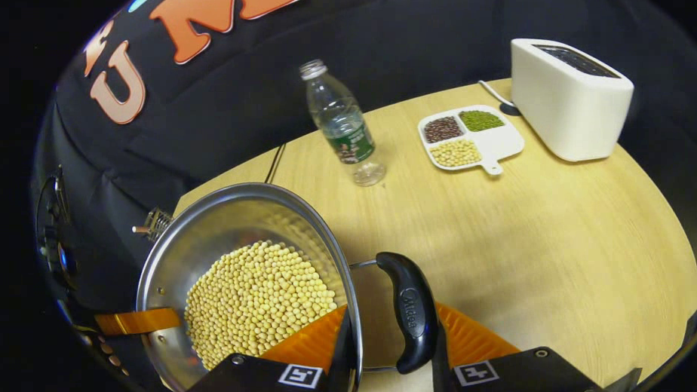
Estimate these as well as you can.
Operator: whether the bottle seen at (342, 127) is farther from the viewer than pixel (510, 255)
(A) No
(B) Yes
Robot: B
Operator: Estimate depth: the tabletop seen at (564, 240).
(A) 11.5 centimetres
(B) 19.6 centimetres
Robot: B
Operator: How much deeper does pixel (346, 76) sit in the image than pixel (296, 256)?
(A) 58.4 centimetres
(B) 14.6 centimetres
(C) 29.2 centimetres
(D) 7.3 centimetres
Robot: C
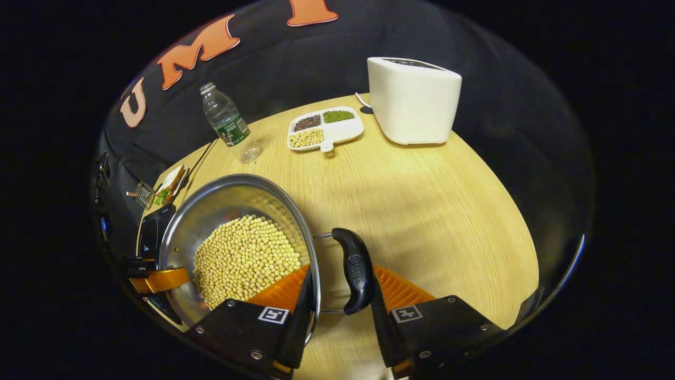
Operator: whether pixel (273, 278) is farther from the viewer than the pot seen at (221, 206)
(A) No
(B) Yes
Robot: A
Operator: Estimate depth: pixel (401, 143).
(A) 11.8 centimetres
(B) 57.2 centimetres
(C) 26.0 centimetres
(D) 125.8 centimetres
Robot: C
Operator: How much deeper does pixel (209, 155) sit in the image than pixel (418, 294)?
(A) 33.3 centimetres
(B) 18.7 centimetres
Robot: A
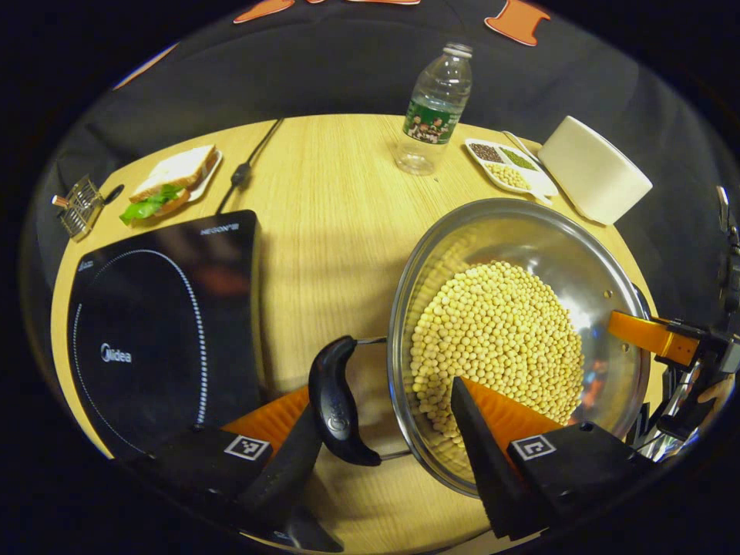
Operator: whether pixel (358, 289) is farther from the viewer than pixel (189, 299)
(A) Yes
(B) No
Robot: A
Operator: Estimate depth: pixel (462, 163).
(A) 15.3 centimetres
(B) 4.1 centimetres
(C) 29.7 centimetres
(D) 7.9 centimetres
Robot: C
Operator: How much deeper does pixel (372, 269) sit in the image than pixel (279, 425)?
(A) 12.0 centimetres
(B) 2.9 centimetres
(C) 5.9 centimetres
(D) 24.6 centimetres
Robot: A
